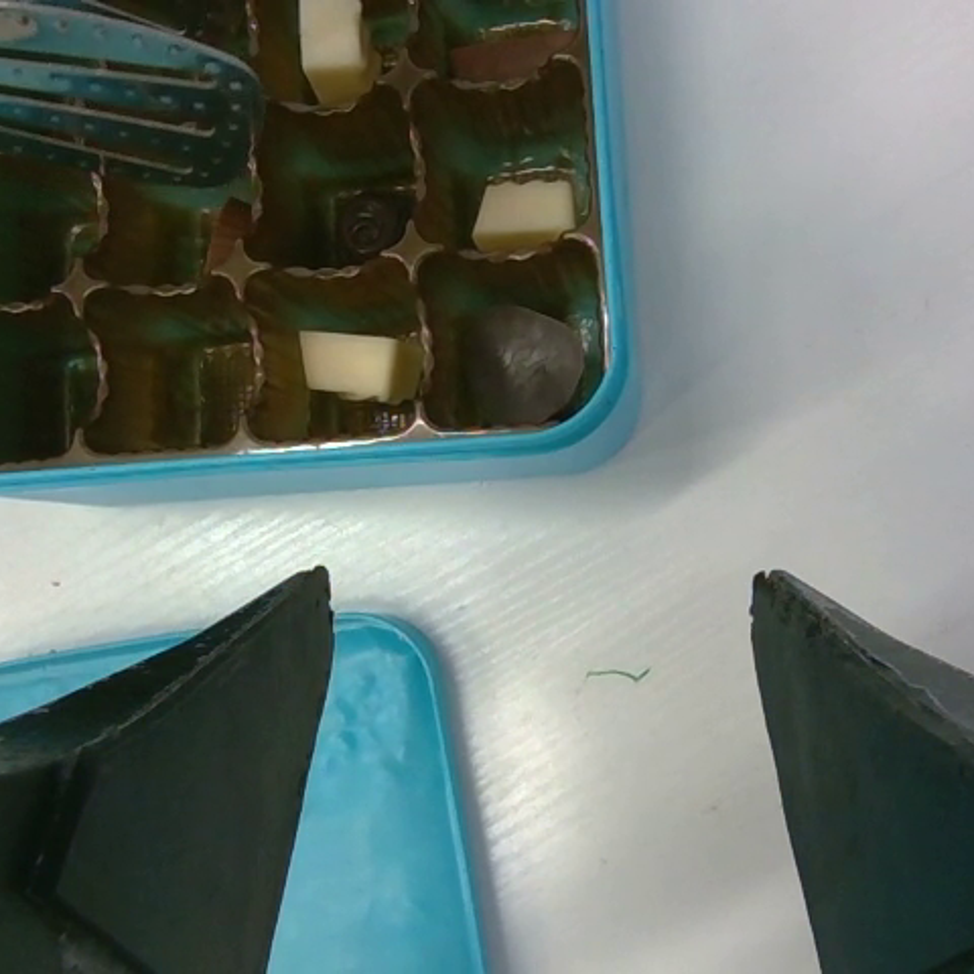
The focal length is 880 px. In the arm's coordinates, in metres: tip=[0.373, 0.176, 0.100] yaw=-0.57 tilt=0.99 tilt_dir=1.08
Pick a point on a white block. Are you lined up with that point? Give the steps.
White block: at (524, 218)
Going straight down, the gripper lands at: (583, 582)
Error right in the picture ≈ -0.012 m
Error up in the picture ≈ 0.092 m
Picture right, in the arm's axes = (cos(yaw), sin(yaw)) = (cos(-0.57), sin(-0.57)) = (0.842, -0.540)
Picture up, in the arm's axes = (-sin(yaw), cos(yaw)) = (0.540, 0.842)
Move = error right · picture right + error up · picture up = -0.012 · (0.842, -0.540) + 0.092 · (0.540, 0.842) = (0.040, 0.084) m
Target = tip + move = (0.373, 0.176) + (0.040, 0.084) = (0.413, 0.260) m
Length of the move = √(0.040² + 0.084²) = 0.093 m
Lined up (within 0.02 m)? 0.093 ≥ 0.02, so no
